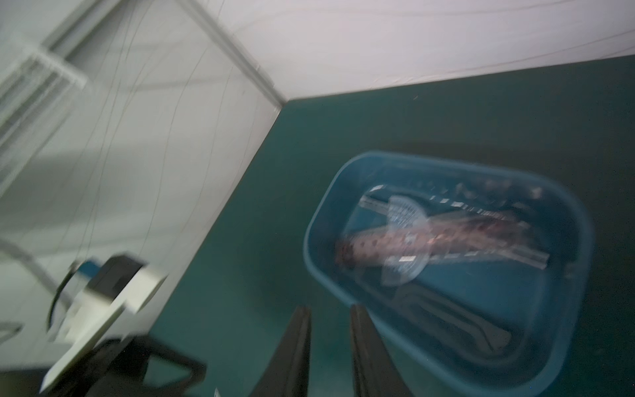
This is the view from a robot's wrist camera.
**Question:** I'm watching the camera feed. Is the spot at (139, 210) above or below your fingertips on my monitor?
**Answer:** The spot at (139, 210) appears above the fingertips in the frame.

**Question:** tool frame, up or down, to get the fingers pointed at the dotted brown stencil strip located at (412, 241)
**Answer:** Move the gripper down.

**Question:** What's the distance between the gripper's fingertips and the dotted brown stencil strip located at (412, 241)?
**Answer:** I estimate 211mm.

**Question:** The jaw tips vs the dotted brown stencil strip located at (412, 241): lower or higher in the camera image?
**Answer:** The jaw tips are lower in the camera image.

